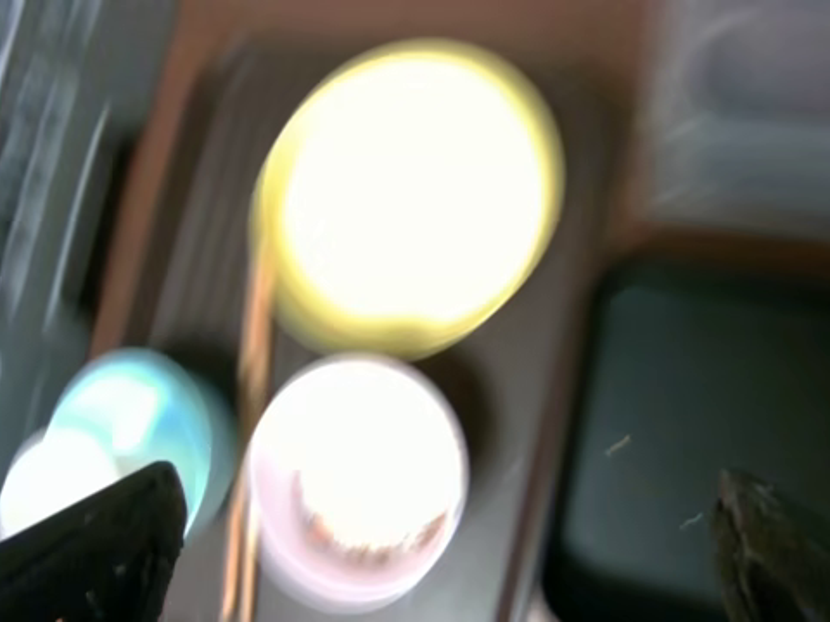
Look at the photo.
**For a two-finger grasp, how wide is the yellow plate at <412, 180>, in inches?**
About 8.4 inches

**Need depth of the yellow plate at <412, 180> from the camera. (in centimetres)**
About 34.9 centimetres

